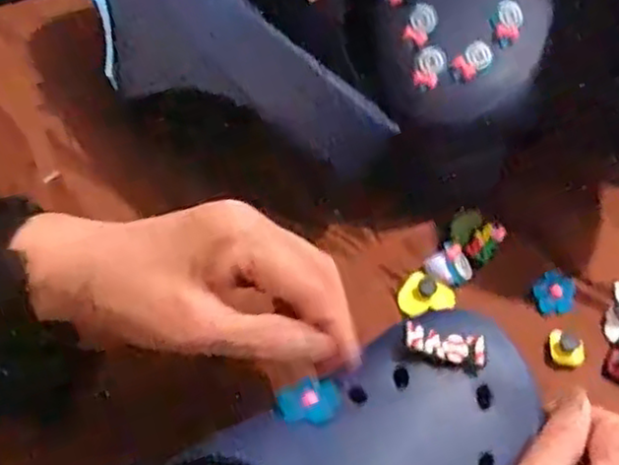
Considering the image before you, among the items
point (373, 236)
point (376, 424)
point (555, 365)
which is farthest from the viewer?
point (373, 236)

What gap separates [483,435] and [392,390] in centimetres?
4.6

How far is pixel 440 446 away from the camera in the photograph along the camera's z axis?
0.300 meters

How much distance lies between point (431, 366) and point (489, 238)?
0.129 meters

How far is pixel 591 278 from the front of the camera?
16.20 inches

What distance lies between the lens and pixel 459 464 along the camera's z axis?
298 millimetres

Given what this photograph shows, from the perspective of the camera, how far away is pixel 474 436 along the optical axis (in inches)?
12.08

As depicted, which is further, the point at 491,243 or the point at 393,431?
the point at 491,243

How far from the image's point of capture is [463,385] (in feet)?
1.041

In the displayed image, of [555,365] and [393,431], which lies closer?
[393,431]

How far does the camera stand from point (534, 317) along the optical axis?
0.401m

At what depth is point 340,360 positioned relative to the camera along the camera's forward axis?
0.985ft

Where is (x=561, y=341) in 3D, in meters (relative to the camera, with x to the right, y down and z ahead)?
(0.142, 0.061, 0.387)

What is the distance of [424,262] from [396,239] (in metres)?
0.023

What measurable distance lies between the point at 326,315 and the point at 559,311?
0.578ft

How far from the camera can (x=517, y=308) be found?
0.405 m

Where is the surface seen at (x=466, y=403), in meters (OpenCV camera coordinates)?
(0.072, 0.078, 0.314)

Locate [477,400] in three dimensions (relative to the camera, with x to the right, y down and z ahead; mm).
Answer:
(77, 77, 316)

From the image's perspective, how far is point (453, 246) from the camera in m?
0.411

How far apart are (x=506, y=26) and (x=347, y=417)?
9.29 inches

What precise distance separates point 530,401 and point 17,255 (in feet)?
0.793

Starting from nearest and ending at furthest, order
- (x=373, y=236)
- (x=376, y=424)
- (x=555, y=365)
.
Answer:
1. (x=376, y=424)
2. (x=555, y=365)
3. (x=373, y=236)
